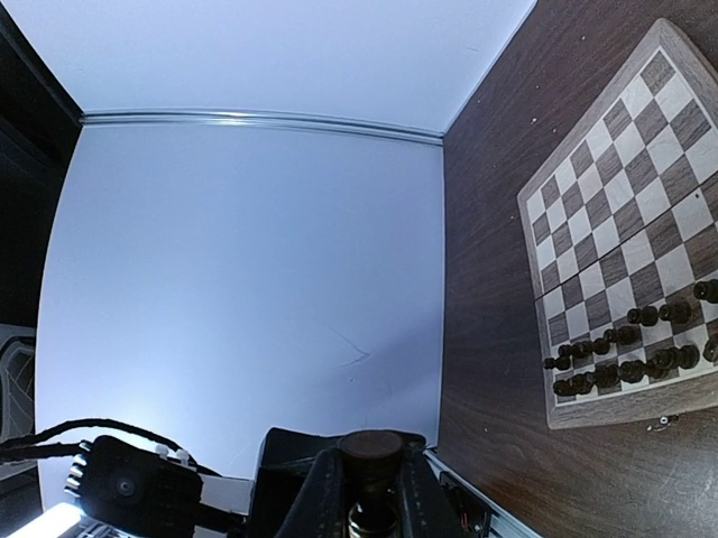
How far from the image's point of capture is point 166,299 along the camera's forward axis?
28.71 inches

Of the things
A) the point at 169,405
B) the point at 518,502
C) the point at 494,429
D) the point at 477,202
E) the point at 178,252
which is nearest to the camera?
the point at 518,502

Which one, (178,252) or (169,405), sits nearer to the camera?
(169,405)

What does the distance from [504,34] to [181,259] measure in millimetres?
765

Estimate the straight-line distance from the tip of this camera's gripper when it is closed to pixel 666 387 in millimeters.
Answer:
245

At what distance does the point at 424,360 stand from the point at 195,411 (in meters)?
0.489

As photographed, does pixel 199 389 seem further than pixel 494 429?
Yes

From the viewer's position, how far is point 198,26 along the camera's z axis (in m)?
0.550

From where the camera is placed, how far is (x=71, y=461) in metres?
0.602

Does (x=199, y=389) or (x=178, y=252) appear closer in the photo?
(x=199, y=389)

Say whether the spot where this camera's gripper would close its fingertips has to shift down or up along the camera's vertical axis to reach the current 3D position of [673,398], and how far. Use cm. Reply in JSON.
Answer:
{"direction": "down", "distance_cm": 3.9}

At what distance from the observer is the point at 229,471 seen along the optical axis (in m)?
0.672

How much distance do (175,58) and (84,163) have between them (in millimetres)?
383

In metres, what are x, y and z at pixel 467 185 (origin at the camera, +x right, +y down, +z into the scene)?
(0.193, -0.152, 0.689)

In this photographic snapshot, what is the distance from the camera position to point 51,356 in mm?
650

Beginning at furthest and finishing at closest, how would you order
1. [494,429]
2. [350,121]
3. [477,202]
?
[350,121] > [477,202] > [494,429]

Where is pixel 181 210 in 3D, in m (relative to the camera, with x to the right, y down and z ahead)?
(-0.407, -0.124, 0.774)

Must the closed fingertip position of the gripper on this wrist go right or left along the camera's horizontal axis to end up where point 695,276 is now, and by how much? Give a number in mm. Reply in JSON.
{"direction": "right", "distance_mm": 223}

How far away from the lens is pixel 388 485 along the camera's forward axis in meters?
0.086

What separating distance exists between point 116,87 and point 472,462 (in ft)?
3.504

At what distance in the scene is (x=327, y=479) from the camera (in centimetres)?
7.7

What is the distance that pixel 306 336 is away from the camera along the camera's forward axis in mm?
758

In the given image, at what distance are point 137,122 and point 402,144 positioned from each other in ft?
2.220

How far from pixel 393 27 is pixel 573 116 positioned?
0.359 metres

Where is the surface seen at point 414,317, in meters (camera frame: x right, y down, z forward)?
(0.104, 0.108, 0.789)

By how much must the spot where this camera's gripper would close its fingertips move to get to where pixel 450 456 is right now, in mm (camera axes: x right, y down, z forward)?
(156, 296, 537)

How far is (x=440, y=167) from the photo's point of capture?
0.886 m
